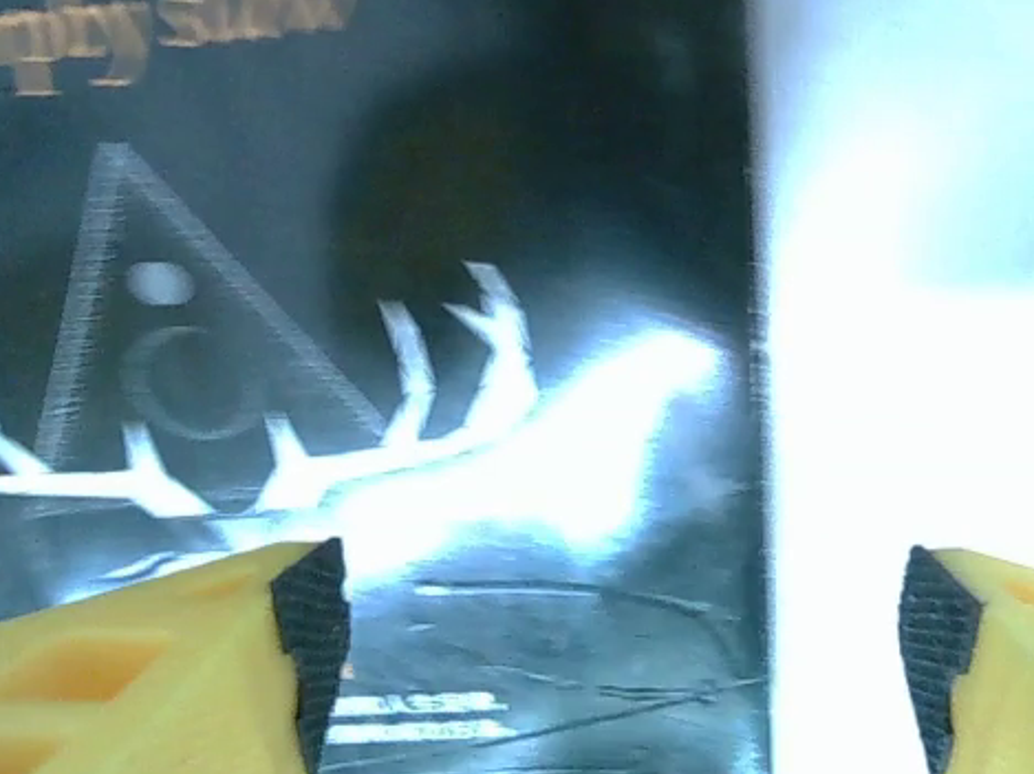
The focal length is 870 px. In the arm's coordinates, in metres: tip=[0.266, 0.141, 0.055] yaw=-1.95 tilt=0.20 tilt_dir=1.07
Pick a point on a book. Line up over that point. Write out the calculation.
Book: at (329, 256)
Spot straight below the gripper: (661, 451)
Offset right in the image ≈ -0.040 m
Offset up in the image ≈ 0.027 m
Image right, in the arm's axes = (cos(yaw), sin(yaw)) = (cos(-1.95), sin(-1.95)) = (-0.370, -0.929)
Image up, in the arm's axes = (-sin(yaw), cos(yaw)) = (0.929, -0.370)
Move = offset right × image right + offset up × image up = -0.040 × (-0.370, -0.929) + 0.027 × (0.929, -0.370) = (0.040, 0.027) m
Goal = tip + move = (0.266, 0.141) + (0.040, 0.027) = (0.306, 0.168) m
Length of the move = √(0.040² + 0.027²) = 0.048 m
Lined up before moving (within 0.02 m)? 0.048 ≥ 0.02, so no
